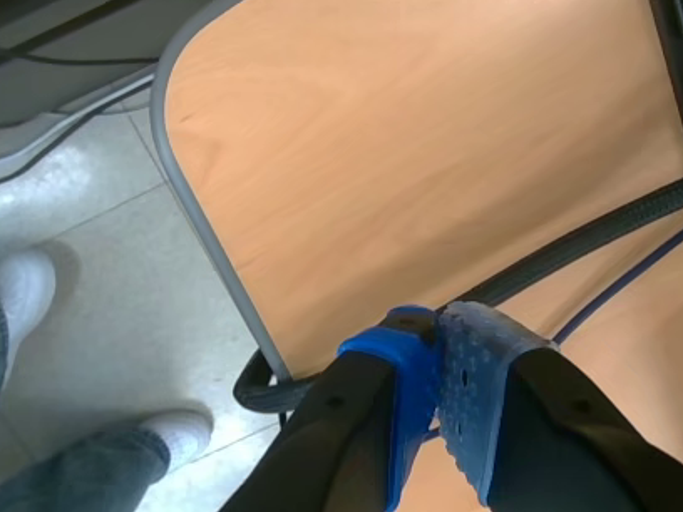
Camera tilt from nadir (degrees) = 14
